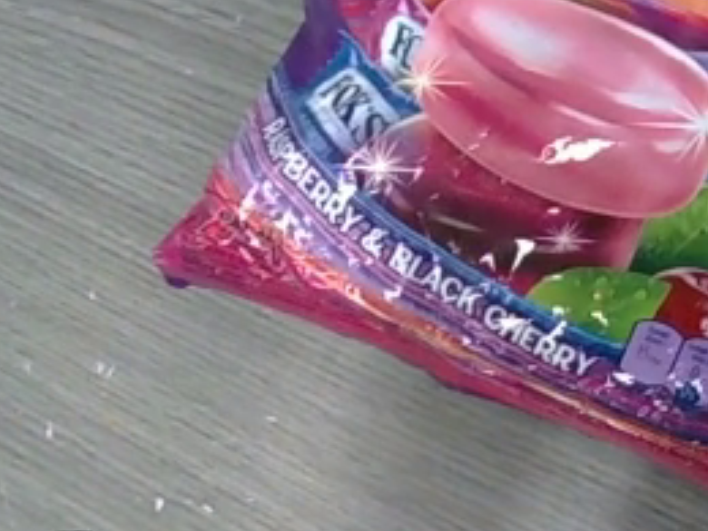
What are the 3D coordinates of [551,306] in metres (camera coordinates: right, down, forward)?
(0.034, 0.007, 0.182)

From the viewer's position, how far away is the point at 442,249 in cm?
18.7

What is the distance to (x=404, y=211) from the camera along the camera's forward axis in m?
0.188

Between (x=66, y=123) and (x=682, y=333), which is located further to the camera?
(x=66, y=123)

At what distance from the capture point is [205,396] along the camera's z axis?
0.242 m

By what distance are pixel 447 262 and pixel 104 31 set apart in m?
0.109

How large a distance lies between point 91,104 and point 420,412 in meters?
0.104

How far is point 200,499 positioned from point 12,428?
5.6 cm

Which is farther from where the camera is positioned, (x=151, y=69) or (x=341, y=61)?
(x=151, y=69)

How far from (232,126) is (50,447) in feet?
0.297

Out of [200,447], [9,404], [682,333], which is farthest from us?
[9,404]

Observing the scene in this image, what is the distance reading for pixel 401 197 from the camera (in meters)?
0.187

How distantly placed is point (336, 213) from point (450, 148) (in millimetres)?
24

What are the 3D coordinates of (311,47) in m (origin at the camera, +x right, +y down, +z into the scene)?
(-0.008, -0.040, 0.211)

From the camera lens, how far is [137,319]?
0.250m

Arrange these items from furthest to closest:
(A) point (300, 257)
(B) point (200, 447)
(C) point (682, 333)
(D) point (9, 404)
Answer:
1. (D) point (9, 404)
2. (B) point (200, 447)
3. (A) point (300, 257)
4. (C) point (682, 333)

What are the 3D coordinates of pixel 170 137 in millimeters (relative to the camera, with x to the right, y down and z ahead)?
(-40, -27, 246)

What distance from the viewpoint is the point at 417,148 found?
0.606 feet

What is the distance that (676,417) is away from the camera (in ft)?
0.591

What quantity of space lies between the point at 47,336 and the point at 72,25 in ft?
0.234

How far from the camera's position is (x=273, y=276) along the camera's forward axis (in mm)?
204

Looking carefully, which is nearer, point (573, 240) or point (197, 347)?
point (573, 240)

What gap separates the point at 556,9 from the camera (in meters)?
0.181
